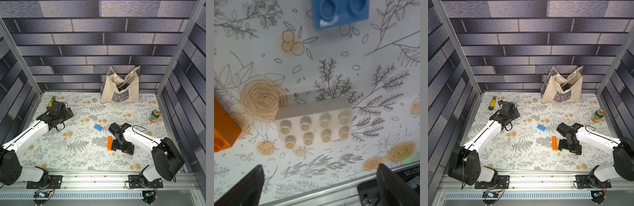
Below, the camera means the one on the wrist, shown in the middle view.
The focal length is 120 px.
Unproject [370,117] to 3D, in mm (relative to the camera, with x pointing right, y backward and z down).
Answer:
(58, -126, 15)

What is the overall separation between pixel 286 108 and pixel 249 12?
0.223ft

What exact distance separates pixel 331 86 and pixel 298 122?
41 millimetres

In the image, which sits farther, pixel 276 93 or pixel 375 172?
pixel 375 172

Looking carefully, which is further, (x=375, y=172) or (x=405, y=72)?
(x=375, y=172)

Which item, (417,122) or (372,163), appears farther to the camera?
(372,163)

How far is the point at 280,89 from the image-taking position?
0.103m

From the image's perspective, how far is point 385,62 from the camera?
0.100 metres

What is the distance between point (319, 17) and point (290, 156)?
0.133 metres

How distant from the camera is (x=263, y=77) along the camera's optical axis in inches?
3.79

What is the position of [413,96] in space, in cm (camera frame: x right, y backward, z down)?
(9.8, -11.8, -0.6)

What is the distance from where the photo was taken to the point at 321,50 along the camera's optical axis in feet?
0.297

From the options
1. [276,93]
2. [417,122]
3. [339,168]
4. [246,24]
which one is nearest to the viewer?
[246,24]

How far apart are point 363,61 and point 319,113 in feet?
0.176

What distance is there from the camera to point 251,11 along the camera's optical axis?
76 mm

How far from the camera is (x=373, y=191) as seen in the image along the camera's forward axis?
0.614ft

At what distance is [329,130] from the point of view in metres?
0.102

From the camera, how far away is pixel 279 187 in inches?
6.71

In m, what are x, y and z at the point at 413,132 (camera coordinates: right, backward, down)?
(0.118, -0.143, 0.033)

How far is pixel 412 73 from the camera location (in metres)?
0.107

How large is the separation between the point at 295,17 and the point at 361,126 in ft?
0.369

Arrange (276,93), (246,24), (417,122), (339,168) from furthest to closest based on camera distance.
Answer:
(339,168), (417,122), (276,93), (246,24)

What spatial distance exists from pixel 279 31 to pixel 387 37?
0.080m
